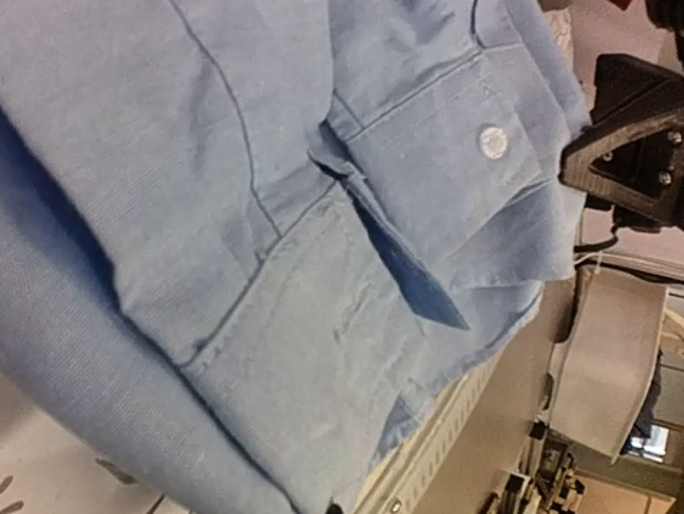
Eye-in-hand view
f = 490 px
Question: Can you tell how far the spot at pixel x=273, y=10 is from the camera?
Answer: approx. 120mm

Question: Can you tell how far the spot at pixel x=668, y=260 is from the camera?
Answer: approx. 671mm

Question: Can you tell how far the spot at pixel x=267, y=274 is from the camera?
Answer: approx. 124mm

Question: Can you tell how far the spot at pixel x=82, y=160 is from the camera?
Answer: approx. 85mm

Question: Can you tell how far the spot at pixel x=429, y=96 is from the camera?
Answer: approx. 161mm

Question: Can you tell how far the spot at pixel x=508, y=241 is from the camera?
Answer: approx. 185mm

